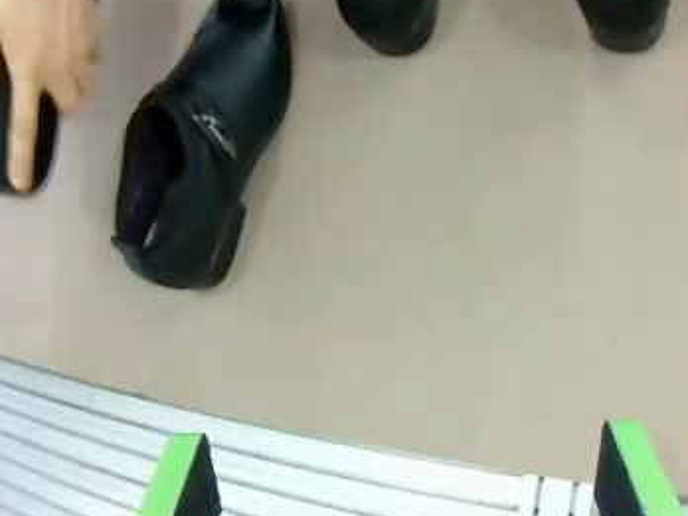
> Say the depth of the shoes at column 202, row 129. No need to be exact. Answer in a sentence.
Relative to the camera, the shoes at column 202, row 129 sits at a depth of 51 cm.
> quick q: point column 343, row 507 farther from cam than point column 600, row 89?
yes
> distance camera point column 621, row 194
No need to be exact. Answer in a sentence.
In camera coordinates, point column 621, row 194 has a depth of 47 cm.
> Which one is more in the foreground, point column 176, row 226 or point column 171, row 299? Answer in a sentence.
Of point column 176, row 226 and point column 171, row 299, the camera is closer to point column 176, row 226.
> How far is point column 176, row 226 to the shoes at column 202, row 129? No need to be exact. Answer in a sentence.
The vector from point column 176, row 226 to the shoes at column 202, row 129 has a length of 7 cm.
> Please tell me the depth of point column 374, row 218 as seen from the camera. No need to be exact. Answer in a sentence.
Seen from the camera, point column 374, row 218 lies at a depth of 53 cm.
> Point column 471, row 115: less than 31 cm from camera?
no
